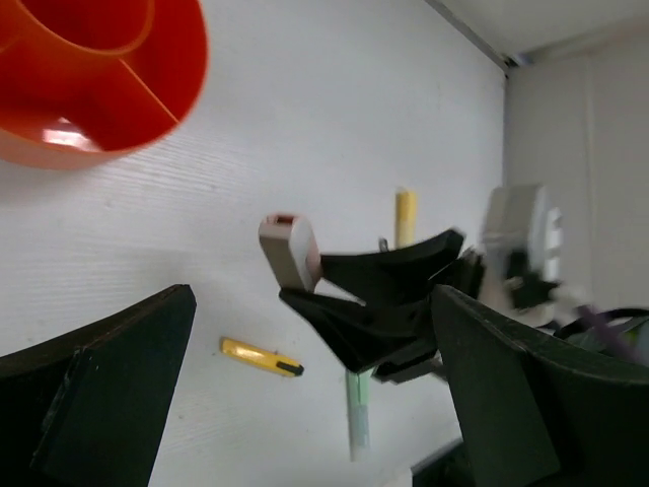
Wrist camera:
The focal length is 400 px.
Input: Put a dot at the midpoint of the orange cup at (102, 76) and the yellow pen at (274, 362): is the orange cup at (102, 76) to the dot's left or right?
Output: left
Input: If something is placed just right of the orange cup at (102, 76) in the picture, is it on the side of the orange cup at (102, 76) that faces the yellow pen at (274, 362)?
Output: yes
